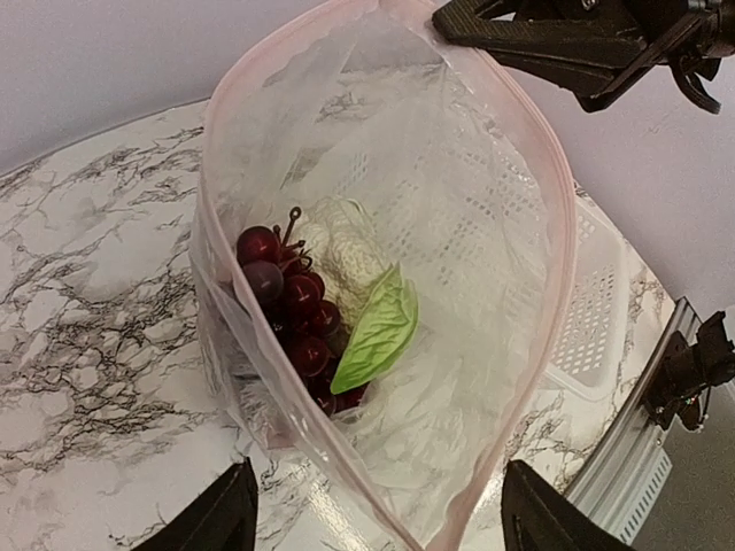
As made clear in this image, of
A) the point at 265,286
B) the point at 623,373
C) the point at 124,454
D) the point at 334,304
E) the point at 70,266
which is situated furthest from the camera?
the point at 623,373

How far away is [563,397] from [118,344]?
0.485 metres

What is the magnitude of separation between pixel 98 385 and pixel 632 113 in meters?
0.867

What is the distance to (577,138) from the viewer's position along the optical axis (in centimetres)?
66.2

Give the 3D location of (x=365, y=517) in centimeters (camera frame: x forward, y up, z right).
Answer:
(29.7, -20.4, -0.8)

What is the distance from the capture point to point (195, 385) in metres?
0.316

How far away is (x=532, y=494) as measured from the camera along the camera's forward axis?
7.1 centimetres

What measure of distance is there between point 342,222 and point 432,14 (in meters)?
0.127

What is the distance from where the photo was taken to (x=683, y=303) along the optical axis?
0.594 metres

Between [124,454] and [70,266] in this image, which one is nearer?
[124,454]

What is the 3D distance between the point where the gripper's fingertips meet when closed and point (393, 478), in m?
0.254

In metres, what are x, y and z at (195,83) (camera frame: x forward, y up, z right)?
(0.499, 0.307, -0.275)

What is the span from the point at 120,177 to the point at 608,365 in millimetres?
595

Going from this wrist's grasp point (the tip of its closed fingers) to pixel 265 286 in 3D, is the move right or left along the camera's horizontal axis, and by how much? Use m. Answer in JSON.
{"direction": "left", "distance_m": 0.049}

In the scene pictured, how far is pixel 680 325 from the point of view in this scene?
1.819ft

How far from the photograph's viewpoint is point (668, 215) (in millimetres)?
572

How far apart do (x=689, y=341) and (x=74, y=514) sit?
895mm

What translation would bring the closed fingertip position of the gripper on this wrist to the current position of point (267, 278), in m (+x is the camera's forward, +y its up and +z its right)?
(0.077, 0.055, -0.049)

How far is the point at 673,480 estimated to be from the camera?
38.8cm

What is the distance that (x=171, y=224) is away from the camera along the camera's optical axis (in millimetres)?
391

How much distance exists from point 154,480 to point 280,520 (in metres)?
0.113

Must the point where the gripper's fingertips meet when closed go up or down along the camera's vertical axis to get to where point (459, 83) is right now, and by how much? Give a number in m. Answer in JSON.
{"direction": "up", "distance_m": 0.128}

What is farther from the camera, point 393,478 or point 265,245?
point 393,478

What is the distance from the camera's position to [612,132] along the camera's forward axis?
59.8 centimetres

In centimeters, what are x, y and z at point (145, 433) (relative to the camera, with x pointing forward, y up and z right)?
(28.1, -13.1, -20.0)

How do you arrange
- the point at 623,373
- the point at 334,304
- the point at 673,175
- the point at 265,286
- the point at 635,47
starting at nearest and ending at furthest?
the point at 635,47 < the point at 265,286 < the point at 334,304 < the point at 623,373 < the point at 673,175

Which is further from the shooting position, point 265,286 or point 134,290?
point 134,290
